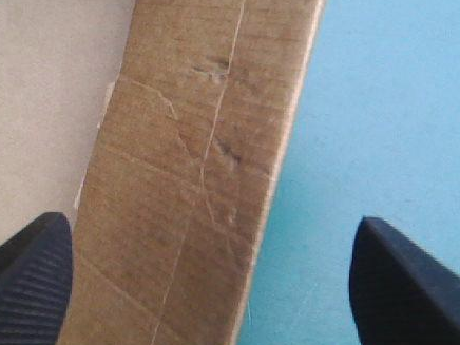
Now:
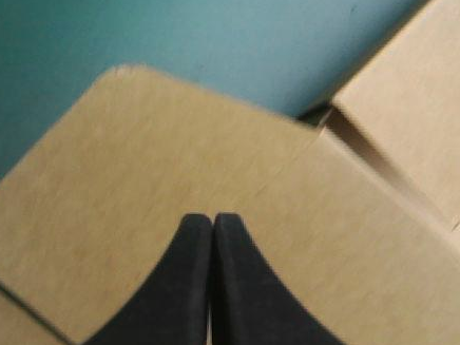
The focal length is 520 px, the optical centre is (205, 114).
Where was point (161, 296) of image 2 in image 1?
on the gripper
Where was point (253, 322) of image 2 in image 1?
on the gripper
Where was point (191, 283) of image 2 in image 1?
on the gripper
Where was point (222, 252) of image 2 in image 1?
on the gripper
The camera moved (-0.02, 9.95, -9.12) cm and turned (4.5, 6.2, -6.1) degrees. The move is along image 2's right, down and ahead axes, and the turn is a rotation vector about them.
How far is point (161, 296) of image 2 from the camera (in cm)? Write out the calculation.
Match in image 1: it moves with the camera, so can't triangulate
Depth by eye ≈ 8.3 cm
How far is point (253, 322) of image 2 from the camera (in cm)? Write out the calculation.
Match in image 1: it moves with the camera, so can't triangulate
Depth by eye ≈ 7.6 cm
